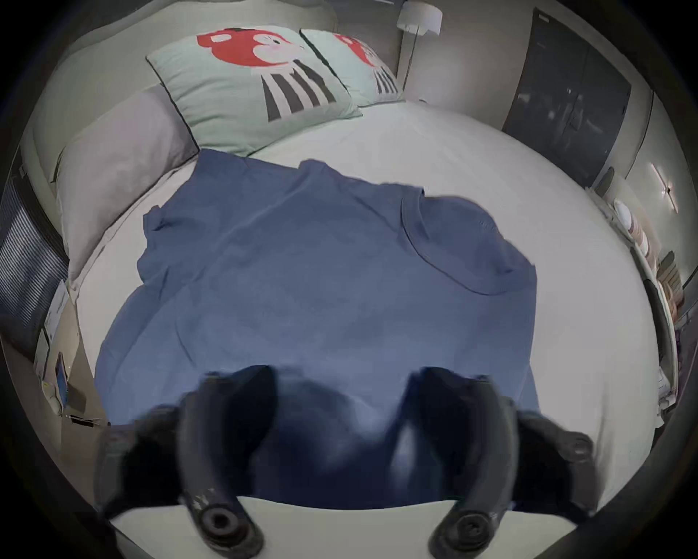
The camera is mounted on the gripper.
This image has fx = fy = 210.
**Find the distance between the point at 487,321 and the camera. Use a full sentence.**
The distance from the camera to the point at 487,321 comes out to 154 millimetres.

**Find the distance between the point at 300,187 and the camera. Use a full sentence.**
The distance from the camera to the point at 300,187 comes out to 228 millimetres.

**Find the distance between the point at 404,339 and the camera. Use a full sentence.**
The distance from the camera to the point at 404,339 comes out to 144 millimetres.

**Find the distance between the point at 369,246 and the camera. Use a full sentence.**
The distance from the camera to the point at 369,246 comes out to 189 millimetres.

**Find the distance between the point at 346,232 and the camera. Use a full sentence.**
The distance from the camera to the point at 346,232 comes out to 196 millimetres.

